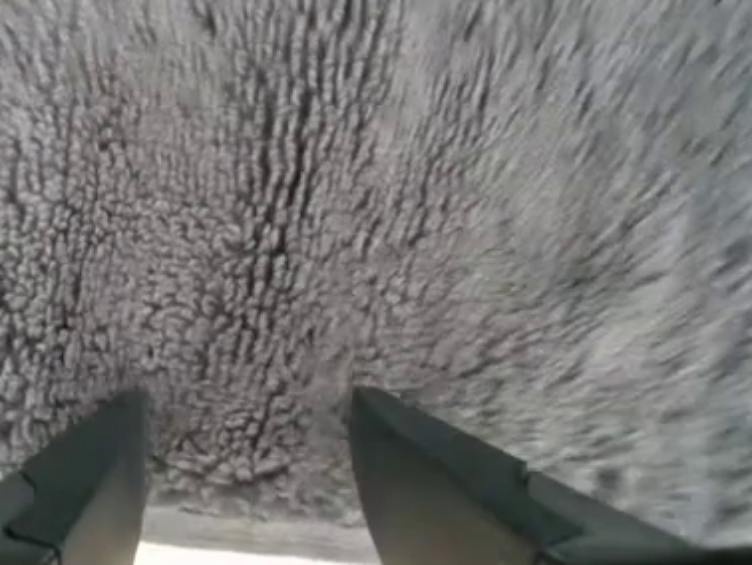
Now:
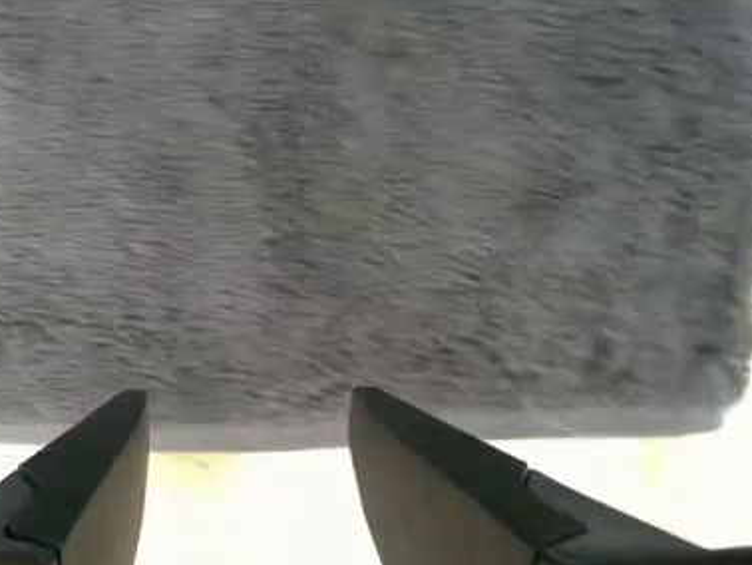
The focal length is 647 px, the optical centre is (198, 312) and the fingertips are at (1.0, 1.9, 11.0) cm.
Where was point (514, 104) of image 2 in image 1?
[598, 147]
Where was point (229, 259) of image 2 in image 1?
[170, 259]
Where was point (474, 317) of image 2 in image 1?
[473, 414]
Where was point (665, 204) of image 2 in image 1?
[729, 320]
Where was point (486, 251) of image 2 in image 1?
[508, 330]
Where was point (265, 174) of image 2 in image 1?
[253, 144]
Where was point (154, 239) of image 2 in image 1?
[62, 198]
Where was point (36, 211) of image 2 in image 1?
out of view
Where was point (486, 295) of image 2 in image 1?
[494, 388]
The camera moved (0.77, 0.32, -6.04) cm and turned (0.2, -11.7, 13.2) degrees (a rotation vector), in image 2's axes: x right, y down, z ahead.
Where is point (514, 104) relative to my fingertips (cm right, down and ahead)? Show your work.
Same point in image 1: (598, 147)
Lens distortion: small
Corrected for the turn = (598, 147) rotated by (-0.2, 11.7, -13.2) degrees = (748, 5)
Shift in x = 748 - 514 = 234 px
Pixels from centre = 748 - 198 = 550 px
Depth = (focal length × move right - pixels from centre × move ahead) / shift = (647 × 0.77 - 550 × (-6.04)) / 234 = (498.19 - (-3322)) / 234 = 3820.19 / 234 = 16.3 cm
Right of the camera = (x - centre x) × depth / focal length = (514 - 198) × 16.3 / 647 = 8.0 cm
Down from the camera = (y - centre y) × depth / focal length = (104 - 312) × 16.3 / 647 = -5.2 cm
From the fingertips = (right, down, depth) - fingertips = (8.0, -5.2, 16.3) - (1.0, 1.9, 11.0) = (7.0, -7.1, 5.3) cm
Would the fingertips close on that exact spot? no
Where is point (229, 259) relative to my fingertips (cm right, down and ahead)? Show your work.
Same point in image 1: (170, 259)
Lens distortion: small
Corrected for the turn = (170, 259) rotated by (-0.2, 11.7, -13.2) degrees = (291, 253)
Shift in x = 291 - 229 = 62 px
Pixels from centre = 291 - 198 = 93 px
Depth = (focal length × move right - pixels from centre × move ahead) / shift = (647 × 0.77 - 93 × (-6.04)) / 62 = (498.19 - (-561.72)) / 62 = 1059.91 / 62 = 17.1 cm
Right of the camera = (x - centre x) × depth / focal length = (229 - 198) × 17.1 / 647 = 0.8 cm
Down from the camera = (y - centre y) × depth / focal length = (259 - 312) × 17.1 / 647 = -1.4 cm
From the fingertips = (right, down, depth) - fingertips = (0.8, -1.4, 17.1) - (1.0, 1.9, 11.0) = (-0.2, -3.3, 6.1) cm
Would the fingertips close on that exact spot? no
